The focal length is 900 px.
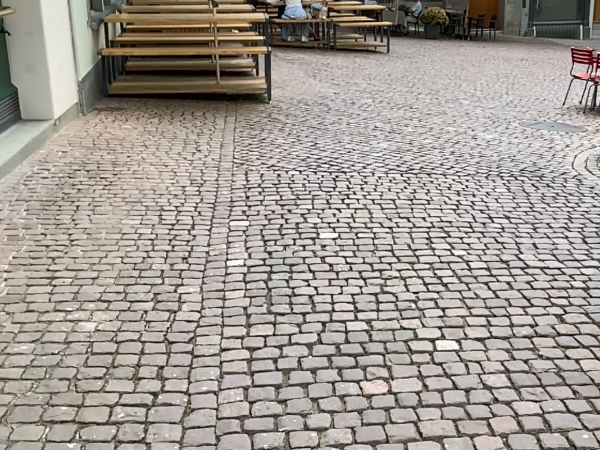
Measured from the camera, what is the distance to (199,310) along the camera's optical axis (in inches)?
159

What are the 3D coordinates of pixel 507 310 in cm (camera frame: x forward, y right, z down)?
(400, 94, 39)

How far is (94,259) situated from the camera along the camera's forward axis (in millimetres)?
4691

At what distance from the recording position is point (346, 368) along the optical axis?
11.2 ft

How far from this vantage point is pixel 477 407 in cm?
308

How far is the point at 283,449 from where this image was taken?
286 centimetres

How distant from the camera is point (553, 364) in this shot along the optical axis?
3412mm

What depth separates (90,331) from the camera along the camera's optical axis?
382 centimetres

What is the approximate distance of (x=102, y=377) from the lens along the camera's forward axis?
3.40m

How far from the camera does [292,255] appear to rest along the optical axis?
4750 millimetres
